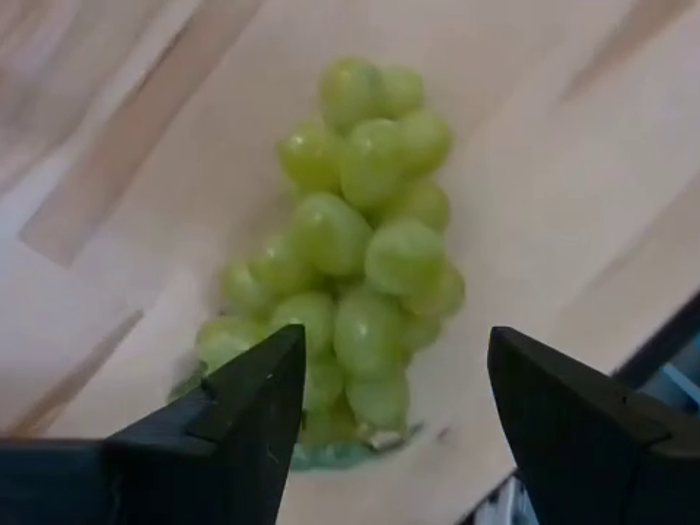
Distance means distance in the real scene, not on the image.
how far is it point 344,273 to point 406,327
About 0.024 m

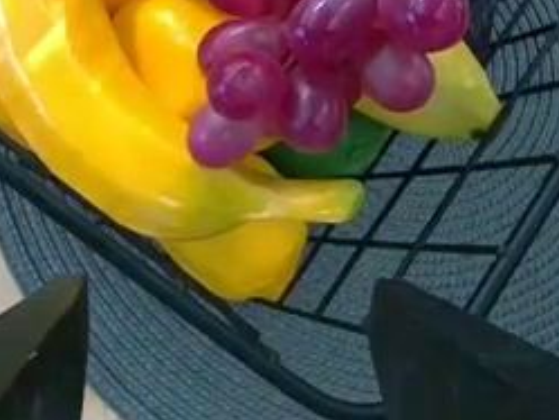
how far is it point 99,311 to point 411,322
About 0.198 m

